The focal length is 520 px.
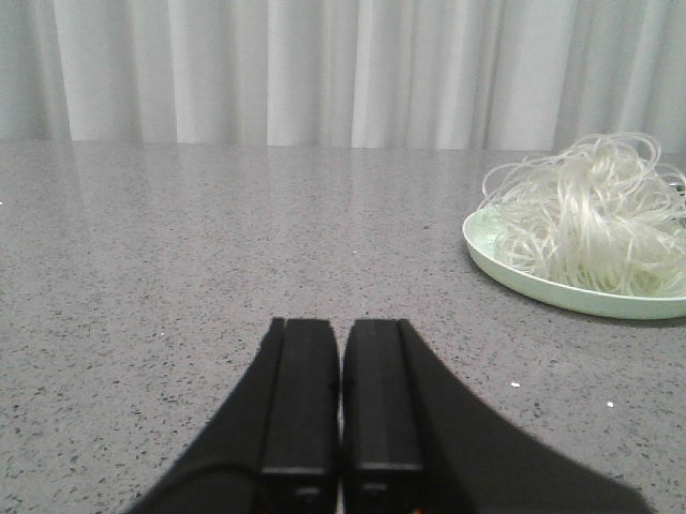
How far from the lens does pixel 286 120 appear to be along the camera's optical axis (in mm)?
774

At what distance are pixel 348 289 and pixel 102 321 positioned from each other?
152 mm

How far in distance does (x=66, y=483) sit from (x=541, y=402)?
20.6cm

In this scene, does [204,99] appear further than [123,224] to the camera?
Yes

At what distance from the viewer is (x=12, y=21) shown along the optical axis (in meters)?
0.724

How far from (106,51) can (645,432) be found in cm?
76.3

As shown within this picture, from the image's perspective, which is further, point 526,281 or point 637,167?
point 637,167

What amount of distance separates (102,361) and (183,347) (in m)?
0.040

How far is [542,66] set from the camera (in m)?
0.758

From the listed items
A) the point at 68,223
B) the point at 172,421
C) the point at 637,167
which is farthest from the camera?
the point at 68,223

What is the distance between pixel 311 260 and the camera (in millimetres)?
399

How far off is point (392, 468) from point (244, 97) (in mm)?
750

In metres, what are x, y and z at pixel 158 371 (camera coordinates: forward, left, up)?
(0.267, 0.094, -0.070)

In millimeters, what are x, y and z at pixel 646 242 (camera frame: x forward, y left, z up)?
(327, -187, -6)

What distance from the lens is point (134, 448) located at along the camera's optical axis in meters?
0.218

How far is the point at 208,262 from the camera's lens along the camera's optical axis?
1.280 ft

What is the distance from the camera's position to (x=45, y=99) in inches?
30.52

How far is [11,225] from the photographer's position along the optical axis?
1.490 feet

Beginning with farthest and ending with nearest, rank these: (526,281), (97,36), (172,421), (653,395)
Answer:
(97,36), (526,281), (653,395), (172,421)

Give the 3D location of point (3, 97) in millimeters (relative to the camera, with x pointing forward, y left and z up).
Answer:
(756, 486, 193)

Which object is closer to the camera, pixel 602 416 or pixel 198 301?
pixel 602 416

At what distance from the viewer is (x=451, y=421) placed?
75 mm

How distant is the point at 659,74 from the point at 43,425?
2.840 ft
